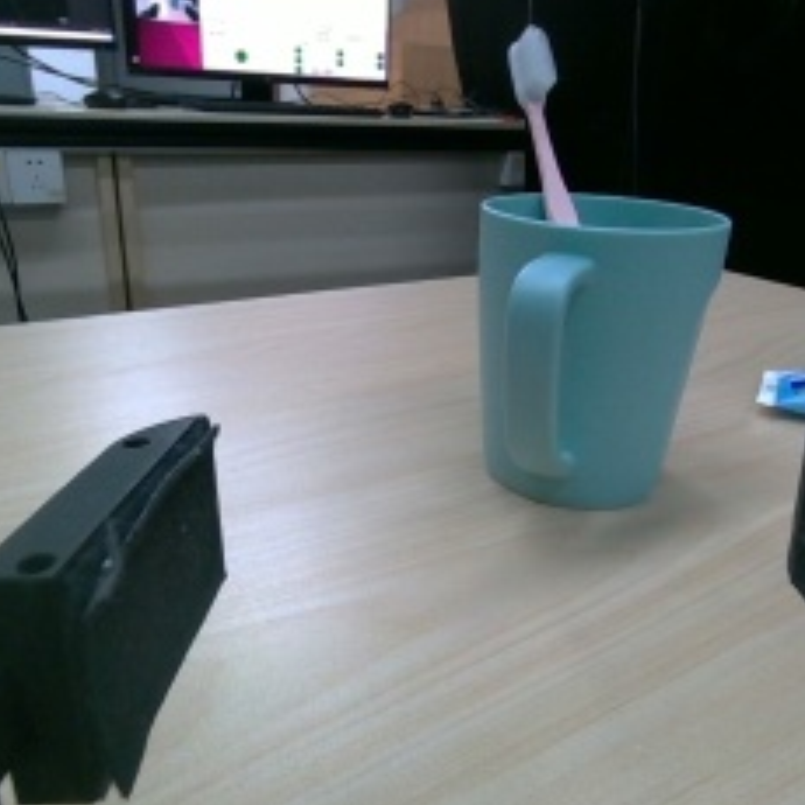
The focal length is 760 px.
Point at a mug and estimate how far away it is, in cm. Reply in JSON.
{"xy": [593, 288], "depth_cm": 23.4}
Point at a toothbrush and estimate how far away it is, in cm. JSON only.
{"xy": [530, 57], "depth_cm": 30.2}
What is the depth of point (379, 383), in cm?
38.7
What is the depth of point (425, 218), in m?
1.716
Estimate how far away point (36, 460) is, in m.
0.293
